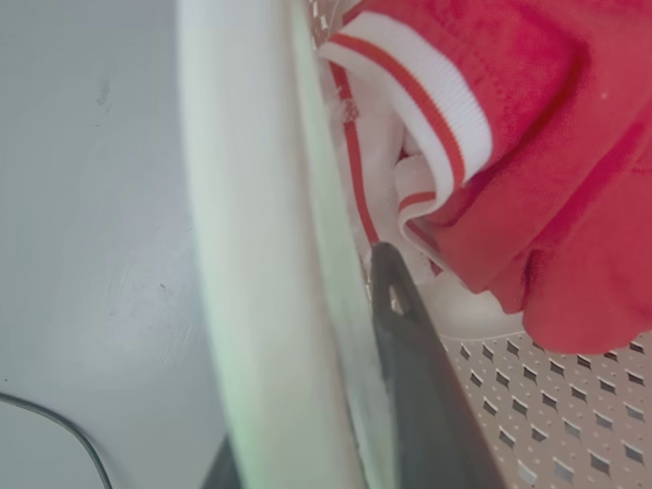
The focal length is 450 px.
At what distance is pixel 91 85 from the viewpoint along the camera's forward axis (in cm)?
39.2

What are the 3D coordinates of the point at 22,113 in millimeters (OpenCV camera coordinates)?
(-261, -113, 400)

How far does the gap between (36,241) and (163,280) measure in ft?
0.38

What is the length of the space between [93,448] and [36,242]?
0.716ft

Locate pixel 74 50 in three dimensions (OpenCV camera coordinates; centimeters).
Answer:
(-21.1, -16.3, 38.5)

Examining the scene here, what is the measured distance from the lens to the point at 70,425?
47.6cm

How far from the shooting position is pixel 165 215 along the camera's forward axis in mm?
424

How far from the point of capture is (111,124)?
400 millimetres

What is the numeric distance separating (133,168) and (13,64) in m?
0.13

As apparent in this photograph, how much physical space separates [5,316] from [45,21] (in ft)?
0.89

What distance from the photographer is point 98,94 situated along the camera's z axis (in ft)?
1.29

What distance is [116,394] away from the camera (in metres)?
0.47

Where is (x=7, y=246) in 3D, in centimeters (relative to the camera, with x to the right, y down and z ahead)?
(-29.1, 0.1, 43.2)

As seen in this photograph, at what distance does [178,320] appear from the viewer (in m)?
0.45

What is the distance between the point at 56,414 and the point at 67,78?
32.6 cm

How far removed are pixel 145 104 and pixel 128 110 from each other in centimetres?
1.6

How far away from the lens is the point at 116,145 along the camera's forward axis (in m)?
0.41

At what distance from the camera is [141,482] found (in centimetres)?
47.2
